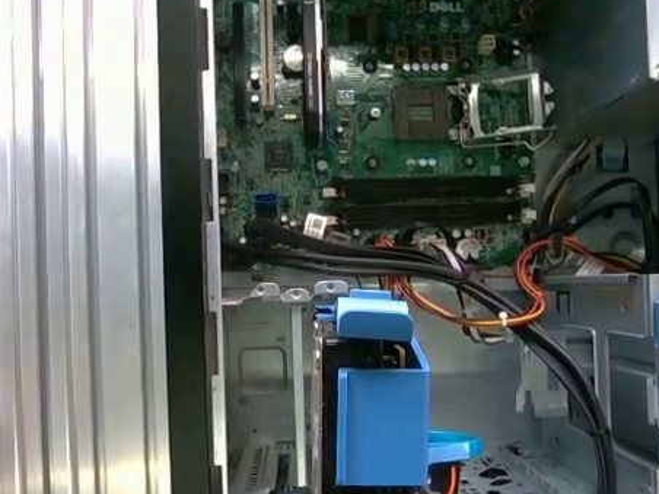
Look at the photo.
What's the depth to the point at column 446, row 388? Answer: 456 millimetres or so.
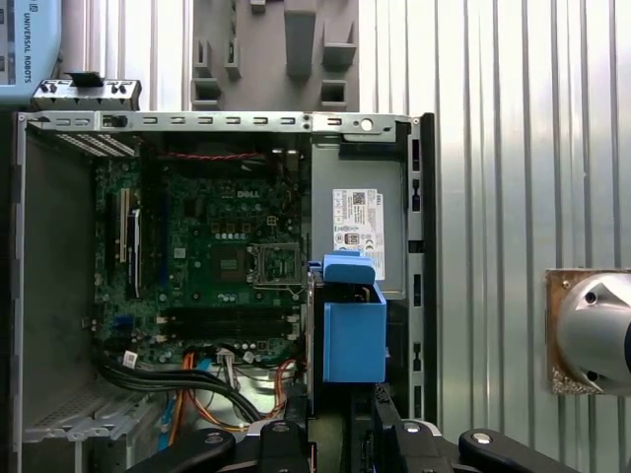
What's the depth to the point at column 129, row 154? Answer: 440 millimetres or so.
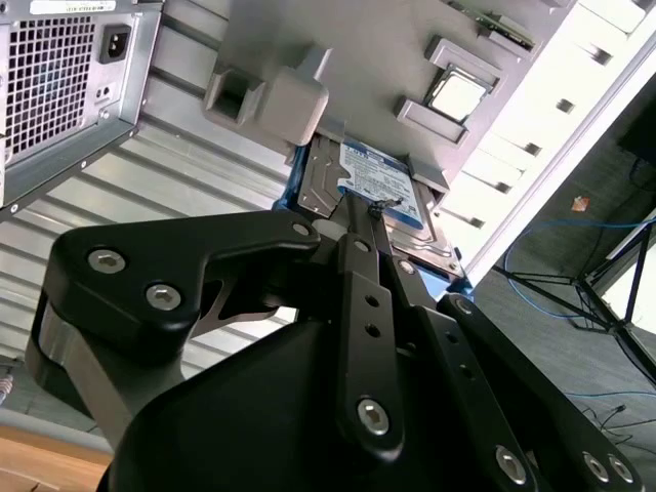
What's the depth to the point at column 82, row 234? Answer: 77 millimetres or so.
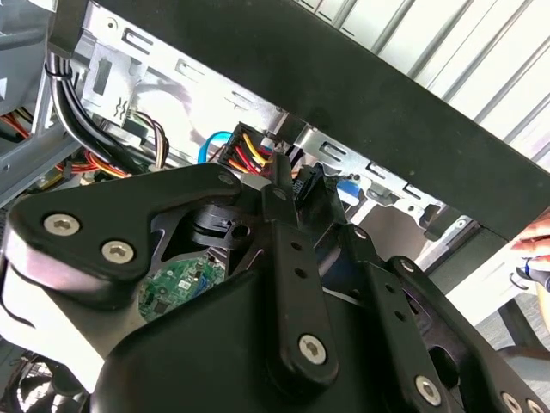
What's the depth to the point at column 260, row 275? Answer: 85 millimetres or so.
